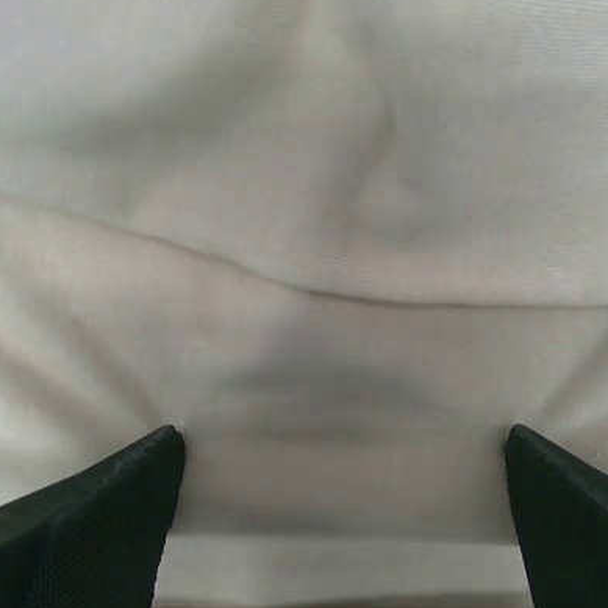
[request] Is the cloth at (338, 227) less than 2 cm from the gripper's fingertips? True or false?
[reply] False
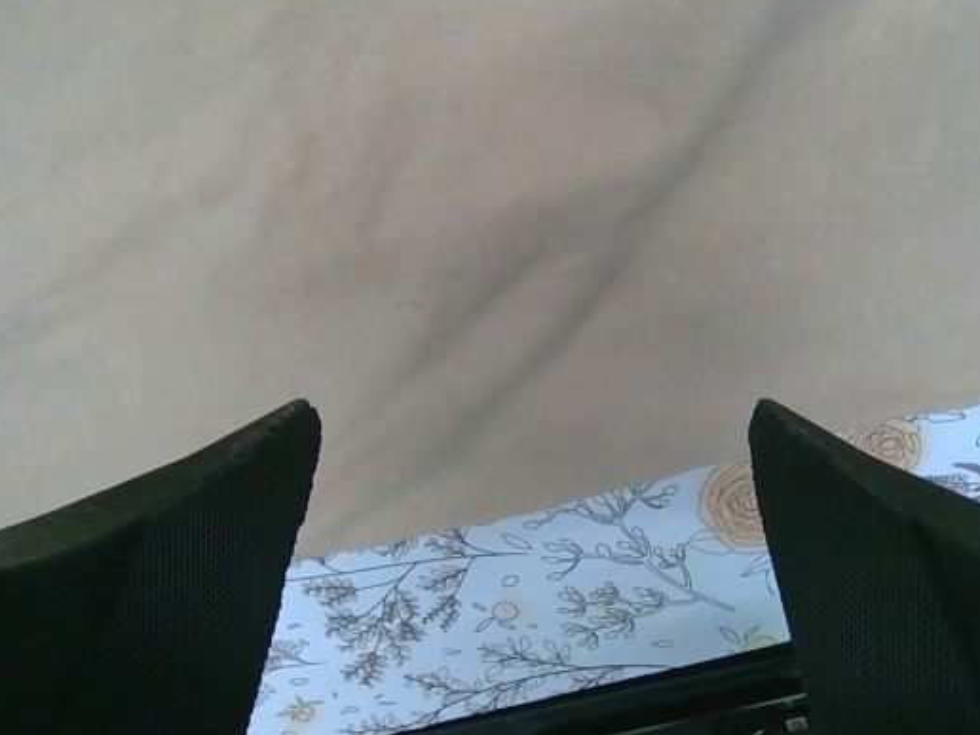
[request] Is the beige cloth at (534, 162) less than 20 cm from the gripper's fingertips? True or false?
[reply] True
